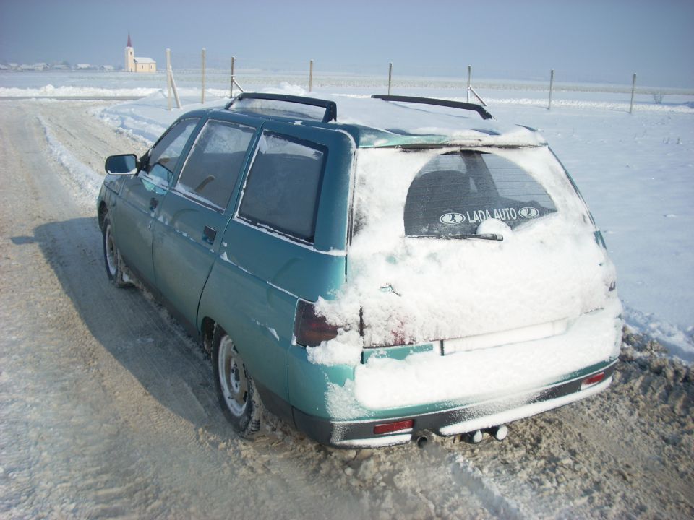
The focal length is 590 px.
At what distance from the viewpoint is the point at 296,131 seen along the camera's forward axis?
305 cm

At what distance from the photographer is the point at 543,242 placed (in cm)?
282

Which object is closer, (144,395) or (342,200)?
(342,200)

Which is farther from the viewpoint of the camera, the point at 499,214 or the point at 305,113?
the point at 305,113

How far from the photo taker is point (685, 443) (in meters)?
3.23

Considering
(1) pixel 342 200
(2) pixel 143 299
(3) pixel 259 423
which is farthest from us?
(2) pixel 143 299

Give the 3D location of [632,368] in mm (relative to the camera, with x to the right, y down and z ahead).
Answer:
(1960, 746, 4070)

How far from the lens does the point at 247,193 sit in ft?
10.6

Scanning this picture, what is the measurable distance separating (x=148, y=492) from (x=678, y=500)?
2494mm

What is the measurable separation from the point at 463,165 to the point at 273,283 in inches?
43.2

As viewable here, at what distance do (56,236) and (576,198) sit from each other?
246 inches

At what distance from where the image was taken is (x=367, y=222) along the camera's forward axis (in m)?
2.57

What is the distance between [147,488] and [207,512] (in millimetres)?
362

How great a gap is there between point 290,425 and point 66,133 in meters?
17.3

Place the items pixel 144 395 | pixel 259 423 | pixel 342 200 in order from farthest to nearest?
pixel 144 395, pixel 259 423, pixel 342 200

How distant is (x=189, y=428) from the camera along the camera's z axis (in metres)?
3.36

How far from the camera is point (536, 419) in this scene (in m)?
3.46

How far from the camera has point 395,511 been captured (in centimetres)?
268

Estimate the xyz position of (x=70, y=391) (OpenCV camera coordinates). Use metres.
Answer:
(-1.74, 0.82, 3.73)

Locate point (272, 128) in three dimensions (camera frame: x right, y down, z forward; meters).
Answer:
(-0.41, -0.73, 3.28)

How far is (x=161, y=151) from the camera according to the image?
186 inches

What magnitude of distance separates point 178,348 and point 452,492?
2.37 meters

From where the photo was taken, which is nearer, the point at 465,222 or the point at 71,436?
the point at 465,222
